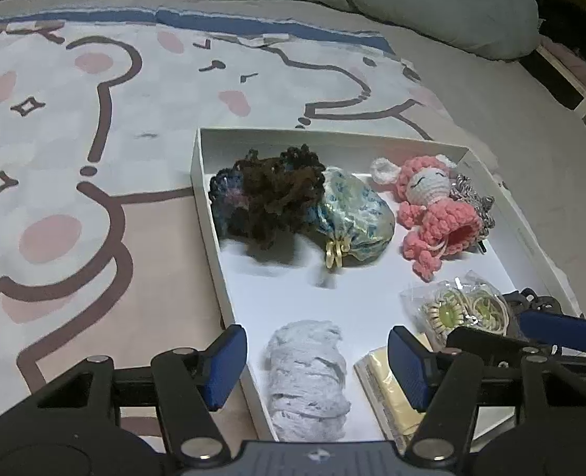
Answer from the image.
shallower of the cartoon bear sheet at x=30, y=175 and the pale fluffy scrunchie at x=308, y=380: the pale fluffy scrunchie
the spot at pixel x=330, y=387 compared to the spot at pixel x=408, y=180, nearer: the spot at pixel x=330, y=387
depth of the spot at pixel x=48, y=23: 36cm
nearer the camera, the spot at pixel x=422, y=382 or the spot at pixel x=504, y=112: the spot at pixel x=422, y=382
